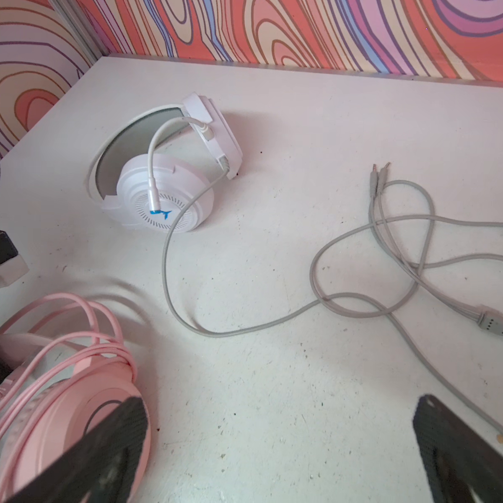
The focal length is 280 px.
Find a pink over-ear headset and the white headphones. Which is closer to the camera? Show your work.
Pink over-ear headset: at (48, 416), depth ≈ 18.5 cm
White headphones: at (141, 191), depth ≈ 28.1 cm
Compare the depths: 18.5 < 28.1
Closer to the camera: pink over-ear headset
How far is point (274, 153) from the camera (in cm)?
38.9
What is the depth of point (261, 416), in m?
0.247
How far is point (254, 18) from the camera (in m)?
0.468
